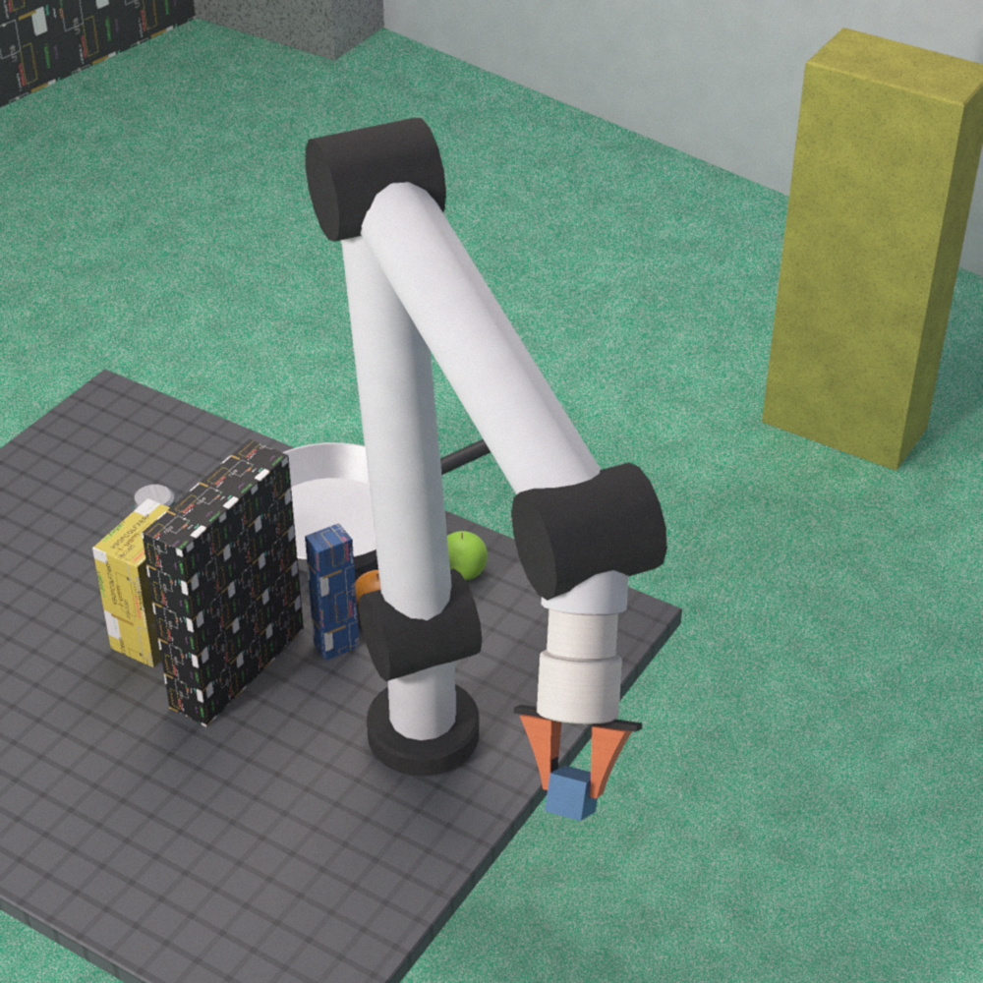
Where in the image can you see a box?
[332,591]

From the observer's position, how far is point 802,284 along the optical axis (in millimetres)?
3583

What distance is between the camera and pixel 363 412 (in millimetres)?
1938

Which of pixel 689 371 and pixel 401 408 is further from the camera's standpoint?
pixel 689 371

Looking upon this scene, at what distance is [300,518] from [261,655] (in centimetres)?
28.1

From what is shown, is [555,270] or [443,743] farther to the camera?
[555,270]

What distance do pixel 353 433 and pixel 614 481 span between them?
2168 millimetres

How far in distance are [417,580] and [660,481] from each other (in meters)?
1.728

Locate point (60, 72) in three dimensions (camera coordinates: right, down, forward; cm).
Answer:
(-114.1, -111.0, 493.9)

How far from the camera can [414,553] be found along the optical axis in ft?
6.569

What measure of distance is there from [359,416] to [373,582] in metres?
1.557

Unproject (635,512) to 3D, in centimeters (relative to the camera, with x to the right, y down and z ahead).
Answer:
(12.8, 1.9, 166.1)

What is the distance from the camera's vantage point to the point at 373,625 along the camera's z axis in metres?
2.071

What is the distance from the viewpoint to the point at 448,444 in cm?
378.0

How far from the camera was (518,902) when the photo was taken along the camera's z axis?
9.555 feet

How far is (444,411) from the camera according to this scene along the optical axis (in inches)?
152.13

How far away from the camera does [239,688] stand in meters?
2.261
